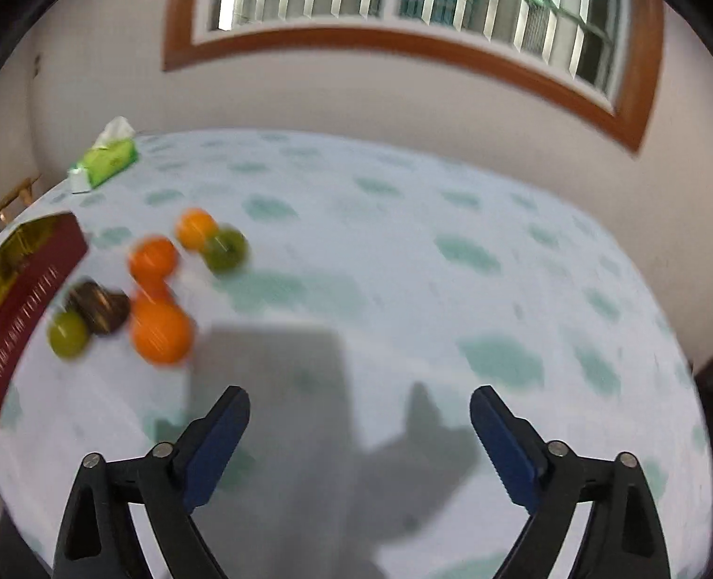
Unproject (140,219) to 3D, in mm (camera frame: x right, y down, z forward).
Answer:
(-249, -85, 259)

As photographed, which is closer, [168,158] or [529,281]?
[529,281]

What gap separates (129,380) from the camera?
0.131m

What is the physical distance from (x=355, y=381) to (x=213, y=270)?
0.451 feet

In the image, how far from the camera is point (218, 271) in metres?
0.207

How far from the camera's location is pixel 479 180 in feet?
1.489

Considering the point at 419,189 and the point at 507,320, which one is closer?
the point at 507,320

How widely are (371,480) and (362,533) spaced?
2.8cm

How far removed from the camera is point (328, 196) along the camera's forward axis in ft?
1.048

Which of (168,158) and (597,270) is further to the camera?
(168,158)

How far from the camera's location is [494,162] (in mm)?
642

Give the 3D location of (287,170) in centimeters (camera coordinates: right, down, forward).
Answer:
(-9.6, -16.8, 37.3)

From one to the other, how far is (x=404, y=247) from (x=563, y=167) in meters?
0.668

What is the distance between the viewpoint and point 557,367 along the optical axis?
0.177 metres

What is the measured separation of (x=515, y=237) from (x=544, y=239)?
6.2 centimetres

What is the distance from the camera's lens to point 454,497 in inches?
4.35

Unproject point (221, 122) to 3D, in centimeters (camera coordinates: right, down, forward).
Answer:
(-43.5, -55.0, 75.1)

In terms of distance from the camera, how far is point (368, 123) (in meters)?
0.674

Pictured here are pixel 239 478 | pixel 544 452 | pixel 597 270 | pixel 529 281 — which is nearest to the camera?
pixel 544 452

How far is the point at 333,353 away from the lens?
16.9cm

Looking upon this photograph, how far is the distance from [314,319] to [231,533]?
0.138 m

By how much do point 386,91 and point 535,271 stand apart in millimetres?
603

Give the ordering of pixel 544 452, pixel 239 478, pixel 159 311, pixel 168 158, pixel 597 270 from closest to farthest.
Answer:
pixel 544 452
pixel 239 478
pixel 159 311
pixel 597 270
pixel 168 158
